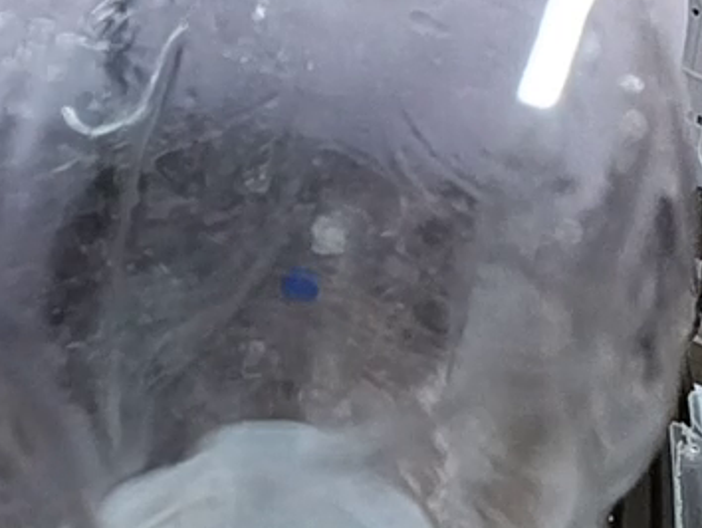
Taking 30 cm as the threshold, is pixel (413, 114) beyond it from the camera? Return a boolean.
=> False
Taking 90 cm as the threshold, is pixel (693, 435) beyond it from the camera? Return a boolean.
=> False
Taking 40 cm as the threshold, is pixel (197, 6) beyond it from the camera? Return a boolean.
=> False
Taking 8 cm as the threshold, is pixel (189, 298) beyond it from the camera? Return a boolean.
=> True
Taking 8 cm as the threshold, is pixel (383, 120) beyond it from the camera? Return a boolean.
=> True
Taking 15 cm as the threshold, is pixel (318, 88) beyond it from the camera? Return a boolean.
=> True
